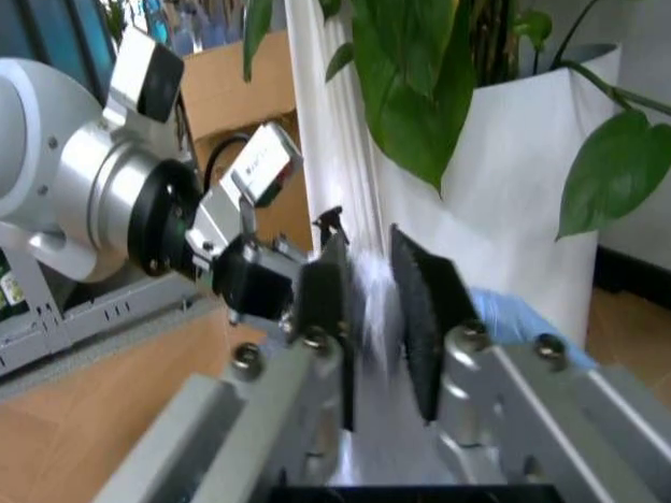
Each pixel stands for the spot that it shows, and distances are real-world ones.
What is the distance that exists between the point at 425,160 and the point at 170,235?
0.894ft

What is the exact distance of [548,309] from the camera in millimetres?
517

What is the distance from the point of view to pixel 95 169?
247mm

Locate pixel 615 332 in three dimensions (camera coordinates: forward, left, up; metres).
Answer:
(0.689, -0.558, -0.121)

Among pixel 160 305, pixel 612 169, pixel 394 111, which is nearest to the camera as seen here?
pixel 612 169

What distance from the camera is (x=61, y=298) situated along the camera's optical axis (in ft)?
3.626

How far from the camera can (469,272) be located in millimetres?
512

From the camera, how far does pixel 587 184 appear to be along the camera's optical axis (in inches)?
11.97

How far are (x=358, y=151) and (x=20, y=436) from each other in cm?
100.2

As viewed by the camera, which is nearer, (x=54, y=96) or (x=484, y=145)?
(x=54, y=96)

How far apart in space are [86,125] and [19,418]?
1.023 metres

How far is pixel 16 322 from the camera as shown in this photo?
3.613 ft

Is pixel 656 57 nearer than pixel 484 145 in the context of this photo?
No

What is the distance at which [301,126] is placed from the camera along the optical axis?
0.884 meters

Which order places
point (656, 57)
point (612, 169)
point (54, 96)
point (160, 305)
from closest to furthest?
point (54, 96) → point (612, 169) → point (656, 57) → point (160, 305)

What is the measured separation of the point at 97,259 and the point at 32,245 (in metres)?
0.052

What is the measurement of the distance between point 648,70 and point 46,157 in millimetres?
919

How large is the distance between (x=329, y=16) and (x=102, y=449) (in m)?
0.889

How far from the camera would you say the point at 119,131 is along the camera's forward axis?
9.99 inches

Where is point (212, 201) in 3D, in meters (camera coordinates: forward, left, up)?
(0.244, 0.086, 0.026)

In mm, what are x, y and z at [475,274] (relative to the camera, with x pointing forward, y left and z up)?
(509, -205, -26)

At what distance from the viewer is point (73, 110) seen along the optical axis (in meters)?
0.251

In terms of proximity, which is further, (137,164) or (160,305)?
(160,305)
